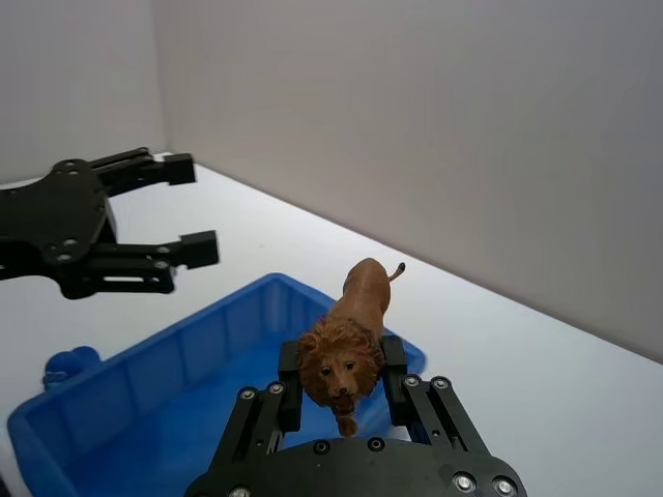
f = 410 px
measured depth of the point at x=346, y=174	24.2 in
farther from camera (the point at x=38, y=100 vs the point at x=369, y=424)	The point at x=38, y=100
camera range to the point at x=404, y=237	23.3 in
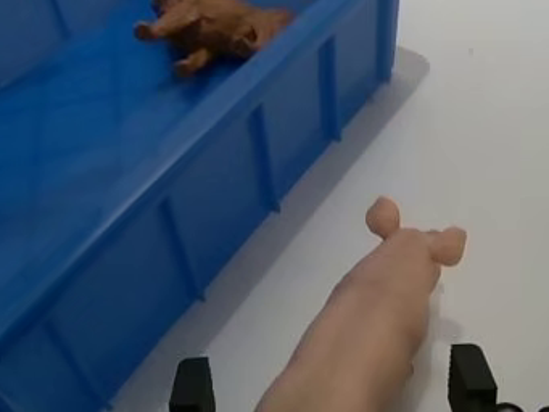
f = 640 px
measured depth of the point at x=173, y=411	6.2 in
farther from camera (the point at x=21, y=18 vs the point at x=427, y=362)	The point at x=21, y=18
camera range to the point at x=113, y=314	7.2 in
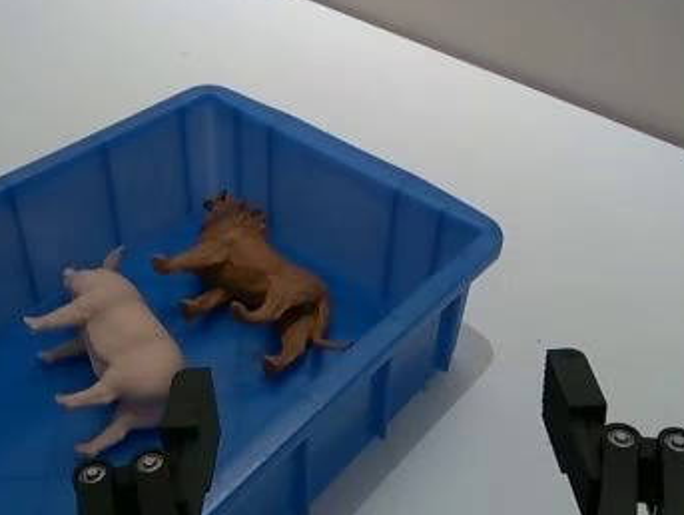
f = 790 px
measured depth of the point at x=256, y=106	14.8 in
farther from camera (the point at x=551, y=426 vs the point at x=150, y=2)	The point at x=150, y=2
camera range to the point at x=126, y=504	5.9 in
